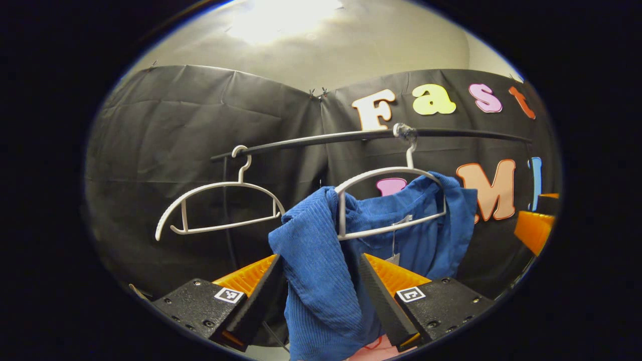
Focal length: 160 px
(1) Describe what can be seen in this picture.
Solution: A fisheye view shows two white hangers on a dark rail, one holding a blue ribbed garment, in front of a black backdrop with colourful letters, with black and orange gripper fingers below.
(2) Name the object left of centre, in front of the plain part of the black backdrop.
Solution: an empty white clothes hanger
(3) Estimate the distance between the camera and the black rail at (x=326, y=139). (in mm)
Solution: It's roughly 258 millimetres from the lens.
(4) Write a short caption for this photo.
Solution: A blue ribbed garment hangs beside an empty white hanger on a dark rail, with gripper fingers in the foreground.
